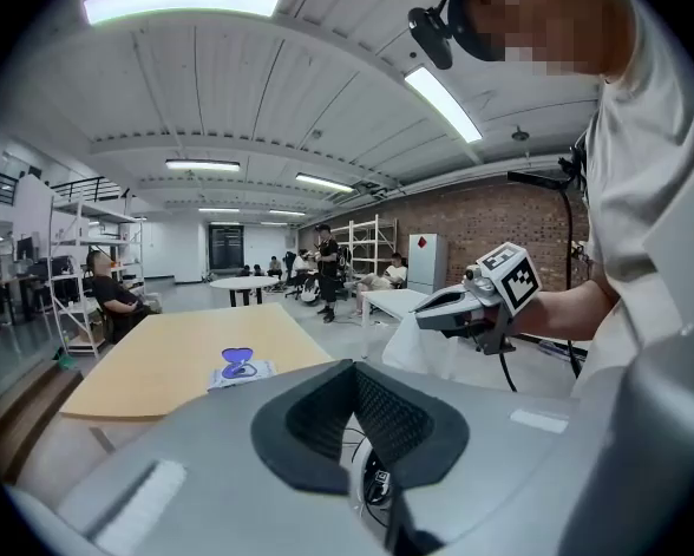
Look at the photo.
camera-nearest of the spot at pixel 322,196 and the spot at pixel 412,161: The spot at pixel 412,161
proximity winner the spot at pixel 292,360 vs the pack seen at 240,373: The pack seen at 240,373
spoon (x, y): No spoon visible
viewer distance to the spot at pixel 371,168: 11 feet
